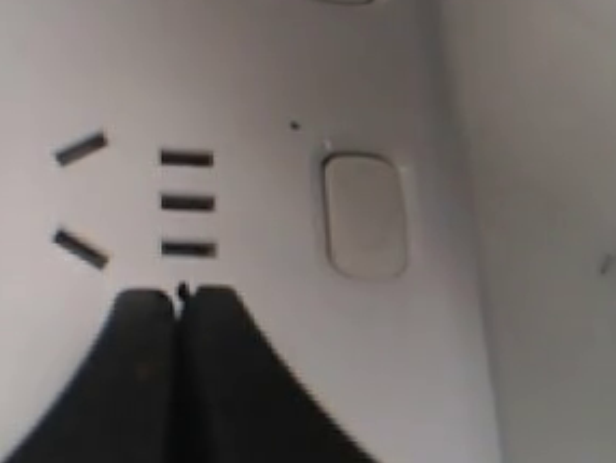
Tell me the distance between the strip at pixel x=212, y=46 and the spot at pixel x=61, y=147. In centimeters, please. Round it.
3
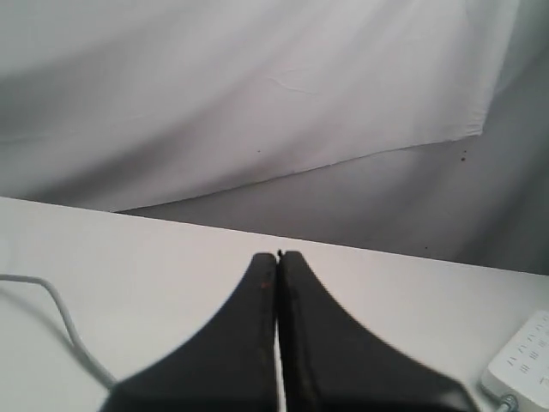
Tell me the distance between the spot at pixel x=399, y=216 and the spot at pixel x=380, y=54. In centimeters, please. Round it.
43
